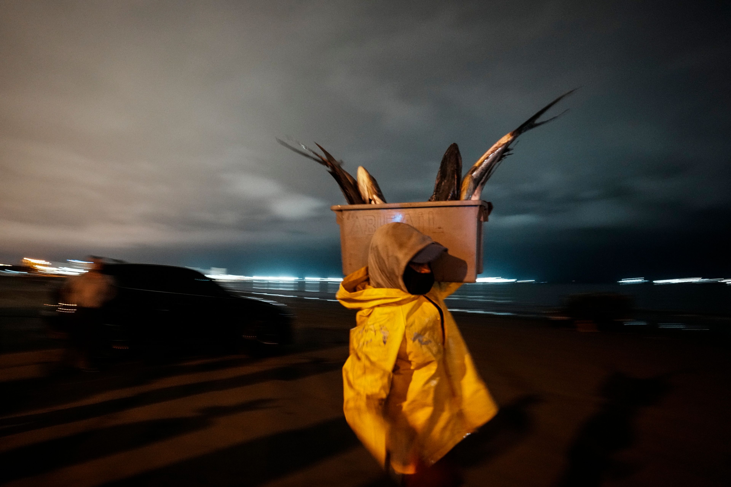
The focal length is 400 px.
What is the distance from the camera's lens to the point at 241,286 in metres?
61.6

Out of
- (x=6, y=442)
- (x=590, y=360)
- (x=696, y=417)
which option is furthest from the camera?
(x=590, y=360)

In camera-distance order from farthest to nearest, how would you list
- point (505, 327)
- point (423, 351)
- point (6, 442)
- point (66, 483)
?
point (505, 327), point (6, 442), point (66, 483), point (423, 351)

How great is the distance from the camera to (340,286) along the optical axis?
2.20 meters

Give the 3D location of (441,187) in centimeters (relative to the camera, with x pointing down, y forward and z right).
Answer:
(-31, 219, 42)

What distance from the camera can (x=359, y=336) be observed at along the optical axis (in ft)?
6.79

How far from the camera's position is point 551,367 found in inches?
266

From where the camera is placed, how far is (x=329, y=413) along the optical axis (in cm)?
429

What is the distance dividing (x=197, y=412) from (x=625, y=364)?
6.96 metres

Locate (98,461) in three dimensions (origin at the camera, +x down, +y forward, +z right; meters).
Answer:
(1.71, 3.10, -2.09)

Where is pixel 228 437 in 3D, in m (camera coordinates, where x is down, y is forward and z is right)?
(1.77, 3.62, -1.25)

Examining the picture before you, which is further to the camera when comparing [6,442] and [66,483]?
[6,442]

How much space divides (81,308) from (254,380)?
2.57m

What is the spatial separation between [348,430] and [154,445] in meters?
1.71

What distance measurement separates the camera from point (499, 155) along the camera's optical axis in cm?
206

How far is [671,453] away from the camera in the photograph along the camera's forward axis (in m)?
3.47

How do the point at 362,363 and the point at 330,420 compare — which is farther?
the point at 330,420

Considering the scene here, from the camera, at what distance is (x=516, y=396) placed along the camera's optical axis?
511 cm

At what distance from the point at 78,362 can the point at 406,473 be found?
5.80 meters

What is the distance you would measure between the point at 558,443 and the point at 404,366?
257 centimetres

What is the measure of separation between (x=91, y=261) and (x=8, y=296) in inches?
712

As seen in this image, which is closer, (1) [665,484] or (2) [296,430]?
(1) [665,484]

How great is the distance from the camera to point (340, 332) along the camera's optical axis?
10.4 meters
